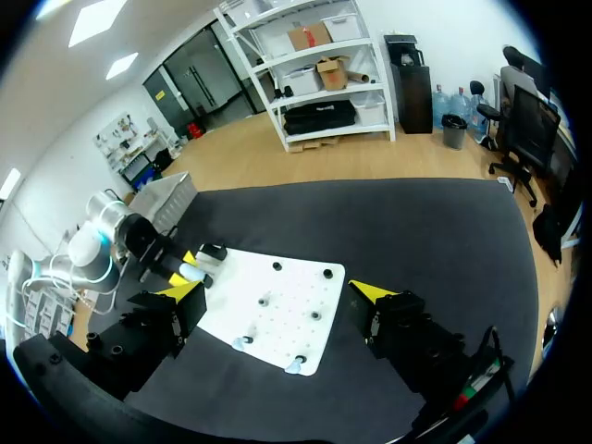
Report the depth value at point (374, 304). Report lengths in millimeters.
About 73 millimeters from the camera.
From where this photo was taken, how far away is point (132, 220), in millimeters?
It's roughly 261 millimeters from the lens.
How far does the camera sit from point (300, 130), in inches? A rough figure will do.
The depth is 75 inches.
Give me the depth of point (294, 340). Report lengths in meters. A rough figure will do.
It's 0.22 meters away.
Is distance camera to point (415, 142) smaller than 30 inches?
No.
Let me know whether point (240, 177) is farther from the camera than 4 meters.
No.
